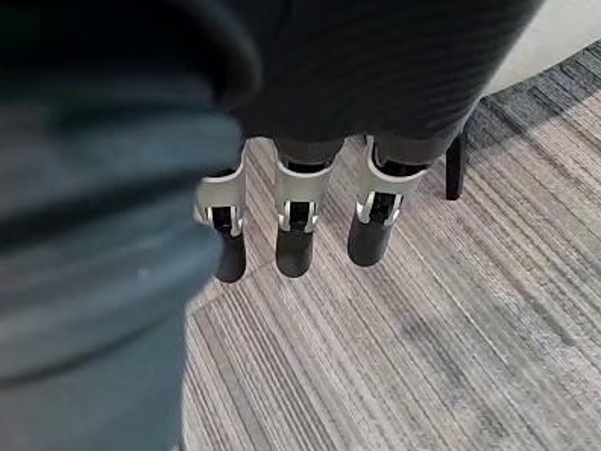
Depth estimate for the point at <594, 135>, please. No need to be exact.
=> Maybe 64 cm.
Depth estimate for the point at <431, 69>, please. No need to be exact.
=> Maybe 8 cm.
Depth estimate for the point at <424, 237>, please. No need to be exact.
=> Maybe 65 cm.
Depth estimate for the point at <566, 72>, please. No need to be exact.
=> Maybe 69 cm.
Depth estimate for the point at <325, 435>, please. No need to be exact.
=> Maybe 58 cm.
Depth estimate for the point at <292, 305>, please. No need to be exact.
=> Maybe 67 cm.
